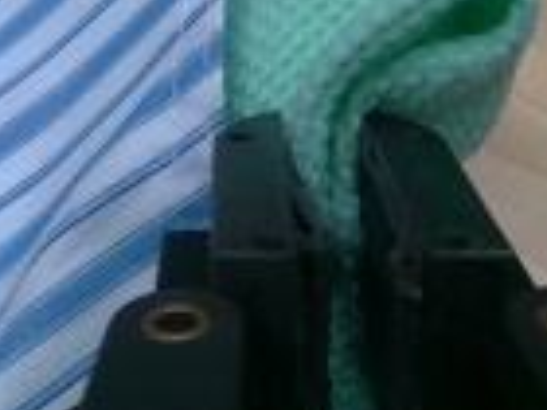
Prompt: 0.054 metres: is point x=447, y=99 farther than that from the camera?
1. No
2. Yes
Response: 2. Yes

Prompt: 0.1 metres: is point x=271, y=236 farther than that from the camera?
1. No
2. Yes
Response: 1. No

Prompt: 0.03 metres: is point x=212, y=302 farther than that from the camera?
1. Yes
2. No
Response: 1. Yes

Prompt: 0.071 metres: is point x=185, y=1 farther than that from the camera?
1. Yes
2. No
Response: 1. Yes

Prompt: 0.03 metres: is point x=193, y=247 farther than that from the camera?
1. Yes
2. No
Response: 1. Yes

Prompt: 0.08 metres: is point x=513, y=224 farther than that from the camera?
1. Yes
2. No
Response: 1. Yes

